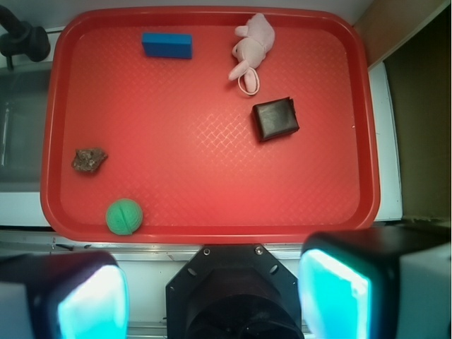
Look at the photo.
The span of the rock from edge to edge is 4 centimetres.
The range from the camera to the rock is 28 centimetres.
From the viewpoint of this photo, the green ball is 25 centimetres away.
